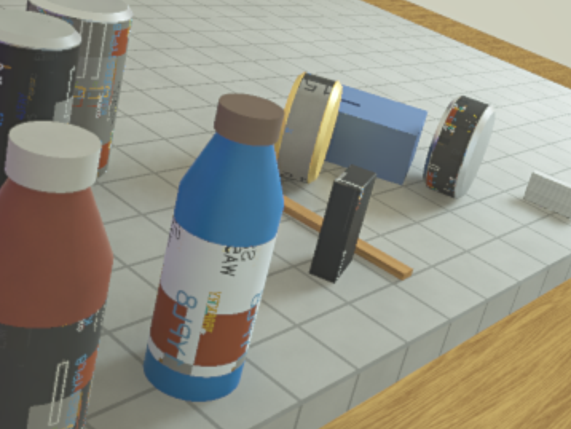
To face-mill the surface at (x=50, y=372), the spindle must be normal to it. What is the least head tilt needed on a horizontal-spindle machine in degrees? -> 0
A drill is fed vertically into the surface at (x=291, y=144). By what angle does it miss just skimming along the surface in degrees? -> 2
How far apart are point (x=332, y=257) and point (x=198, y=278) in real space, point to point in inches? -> 7
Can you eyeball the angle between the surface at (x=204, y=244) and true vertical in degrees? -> 1
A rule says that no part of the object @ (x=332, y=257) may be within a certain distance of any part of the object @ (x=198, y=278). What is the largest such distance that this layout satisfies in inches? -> 4
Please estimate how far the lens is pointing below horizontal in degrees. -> 26
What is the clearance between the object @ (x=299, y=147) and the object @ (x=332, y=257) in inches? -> 3
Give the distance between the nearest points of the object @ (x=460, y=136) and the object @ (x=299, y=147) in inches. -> 3
